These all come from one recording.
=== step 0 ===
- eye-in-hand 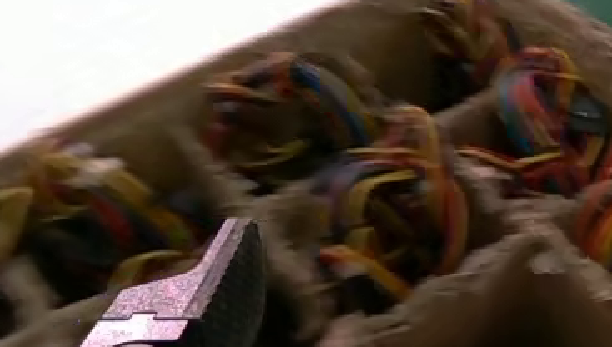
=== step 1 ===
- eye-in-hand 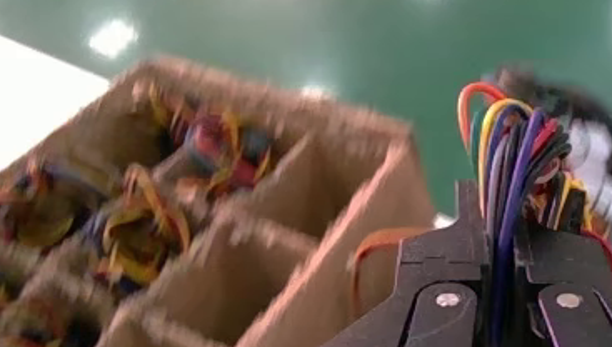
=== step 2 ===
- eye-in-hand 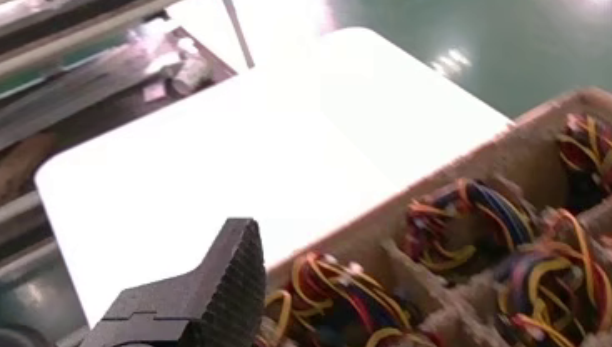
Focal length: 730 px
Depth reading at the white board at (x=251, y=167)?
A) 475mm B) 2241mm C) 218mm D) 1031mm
D
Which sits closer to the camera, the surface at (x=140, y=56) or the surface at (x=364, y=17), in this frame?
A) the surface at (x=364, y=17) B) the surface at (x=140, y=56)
B
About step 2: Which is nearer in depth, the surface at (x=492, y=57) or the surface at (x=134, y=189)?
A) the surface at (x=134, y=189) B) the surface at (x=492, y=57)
A
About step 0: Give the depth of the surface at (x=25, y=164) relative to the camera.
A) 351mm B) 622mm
A
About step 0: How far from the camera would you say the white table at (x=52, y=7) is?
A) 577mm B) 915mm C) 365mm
B
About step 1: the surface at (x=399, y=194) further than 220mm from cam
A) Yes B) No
A
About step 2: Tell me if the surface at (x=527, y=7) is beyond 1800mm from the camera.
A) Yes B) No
A
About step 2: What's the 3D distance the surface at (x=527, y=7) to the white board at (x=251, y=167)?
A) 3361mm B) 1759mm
B
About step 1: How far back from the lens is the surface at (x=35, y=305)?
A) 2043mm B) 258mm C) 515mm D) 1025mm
C
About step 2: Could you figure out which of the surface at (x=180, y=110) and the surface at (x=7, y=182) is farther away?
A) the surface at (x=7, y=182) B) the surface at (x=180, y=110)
A
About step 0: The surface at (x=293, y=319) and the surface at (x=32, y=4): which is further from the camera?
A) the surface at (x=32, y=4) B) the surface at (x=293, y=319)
A
